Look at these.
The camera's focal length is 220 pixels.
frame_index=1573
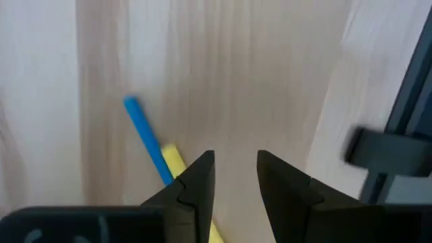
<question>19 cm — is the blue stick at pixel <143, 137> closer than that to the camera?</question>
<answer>yes</answer>
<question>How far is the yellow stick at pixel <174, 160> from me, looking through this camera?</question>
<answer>12.9 cm</answer>
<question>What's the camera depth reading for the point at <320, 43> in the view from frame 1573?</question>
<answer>11.7 cm</answer>
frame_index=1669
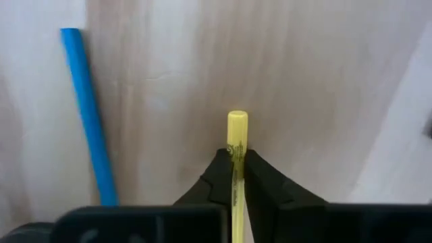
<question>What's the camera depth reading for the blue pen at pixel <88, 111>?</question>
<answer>9.5 cm</answer>
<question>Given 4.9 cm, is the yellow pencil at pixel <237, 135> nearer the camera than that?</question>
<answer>no</answer>
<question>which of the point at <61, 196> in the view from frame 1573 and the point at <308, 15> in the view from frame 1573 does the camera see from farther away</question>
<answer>the point at <61, 196> in the view from frame 1573</answer>
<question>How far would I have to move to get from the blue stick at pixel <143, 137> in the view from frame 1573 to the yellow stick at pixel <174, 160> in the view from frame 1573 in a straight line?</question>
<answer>2.2 cm</answer>
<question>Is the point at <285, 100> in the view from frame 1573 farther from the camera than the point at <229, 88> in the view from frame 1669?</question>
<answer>yes</answer>
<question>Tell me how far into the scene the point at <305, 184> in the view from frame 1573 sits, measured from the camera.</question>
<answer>6.9 cm</answer>
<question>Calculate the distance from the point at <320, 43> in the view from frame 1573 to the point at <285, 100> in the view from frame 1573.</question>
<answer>3.5 cm</answer>
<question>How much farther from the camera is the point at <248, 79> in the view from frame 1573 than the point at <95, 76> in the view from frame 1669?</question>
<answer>2.6 cm</answer>
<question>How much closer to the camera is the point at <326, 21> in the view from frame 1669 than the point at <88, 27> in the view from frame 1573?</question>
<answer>2.4 cm</answer>
